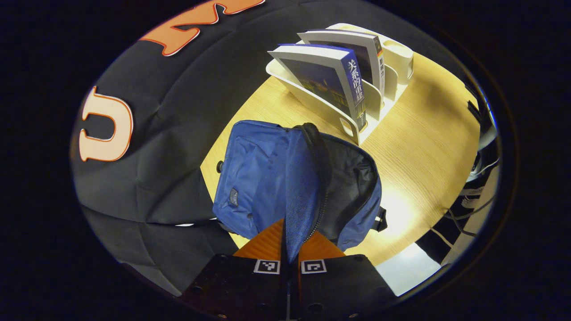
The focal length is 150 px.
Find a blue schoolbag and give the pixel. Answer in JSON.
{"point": [254, 174]}

